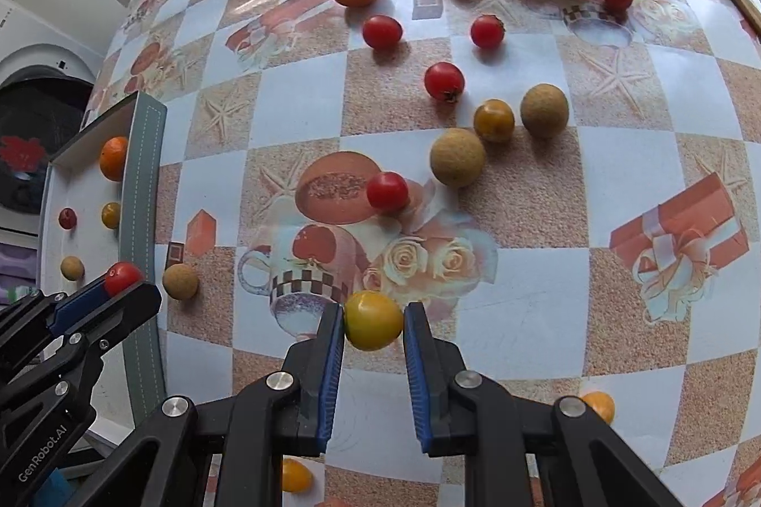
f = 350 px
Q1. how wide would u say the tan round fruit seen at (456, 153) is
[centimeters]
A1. 2.5 cm

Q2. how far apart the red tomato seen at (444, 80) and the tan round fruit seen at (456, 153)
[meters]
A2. 0.044 m

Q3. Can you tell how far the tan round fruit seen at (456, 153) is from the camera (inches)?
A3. 5.8 in

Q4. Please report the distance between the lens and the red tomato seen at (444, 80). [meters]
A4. 0.161 m

